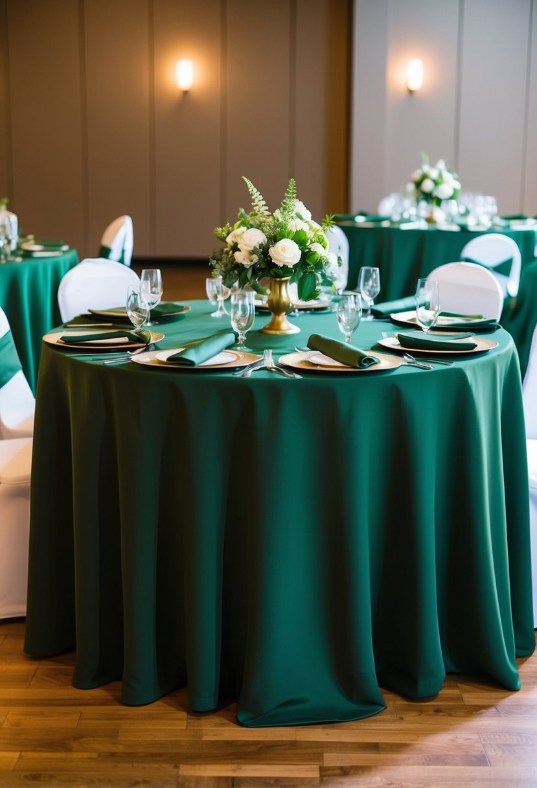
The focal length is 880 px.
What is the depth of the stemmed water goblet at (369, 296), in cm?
297.7
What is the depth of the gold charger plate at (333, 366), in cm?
223.0
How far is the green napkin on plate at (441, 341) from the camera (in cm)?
240.8
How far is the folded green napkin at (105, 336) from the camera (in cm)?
253.9
